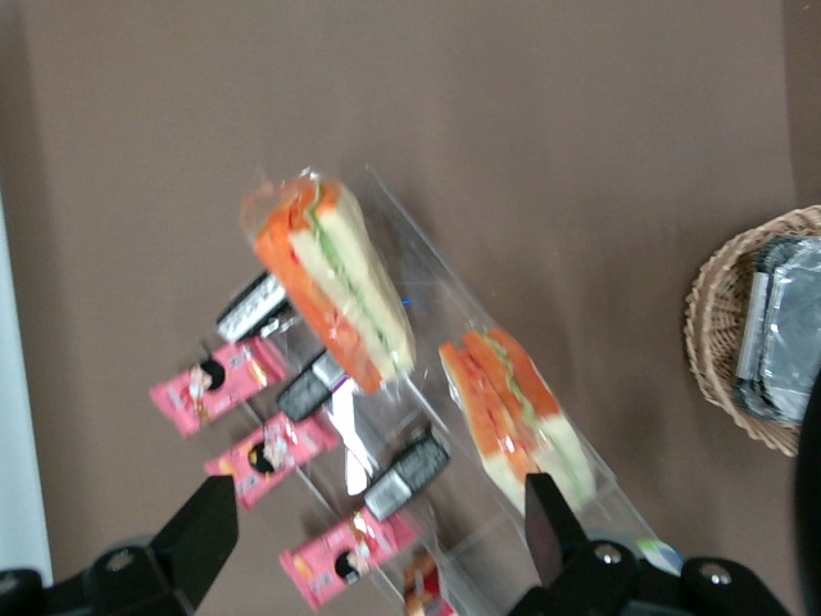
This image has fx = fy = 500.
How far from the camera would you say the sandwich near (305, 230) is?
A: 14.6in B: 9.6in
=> B
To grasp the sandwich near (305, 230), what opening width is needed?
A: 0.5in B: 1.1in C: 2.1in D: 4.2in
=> C
